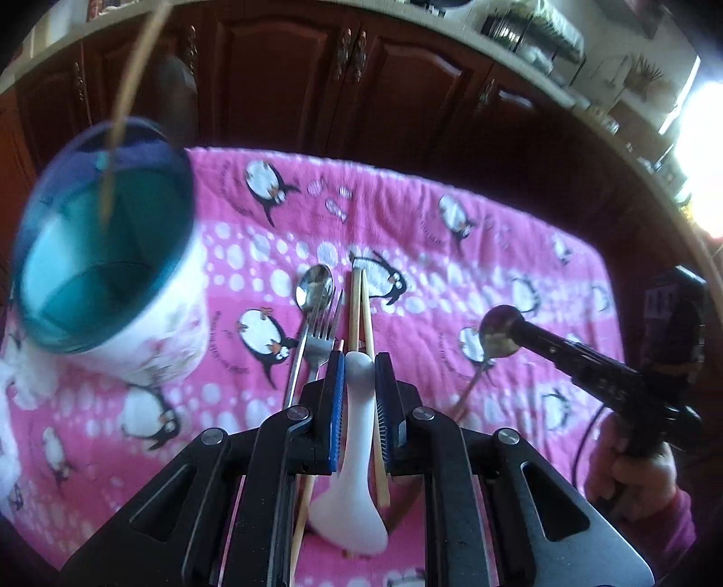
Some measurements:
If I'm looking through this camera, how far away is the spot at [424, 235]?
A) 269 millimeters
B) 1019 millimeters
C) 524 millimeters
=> A
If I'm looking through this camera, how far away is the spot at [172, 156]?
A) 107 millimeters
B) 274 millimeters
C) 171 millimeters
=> A
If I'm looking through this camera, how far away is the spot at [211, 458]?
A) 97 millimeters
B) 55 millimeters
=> B
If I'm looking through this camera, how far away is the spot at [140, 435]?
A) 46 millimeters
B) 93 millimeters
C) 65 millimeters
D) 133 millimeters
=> D
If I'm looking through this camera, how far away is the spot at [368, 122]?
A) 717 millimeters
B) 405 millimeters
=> A
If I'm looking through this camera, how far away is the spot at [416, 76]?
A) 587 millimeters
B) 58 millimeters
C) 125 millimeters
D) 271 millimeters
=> A
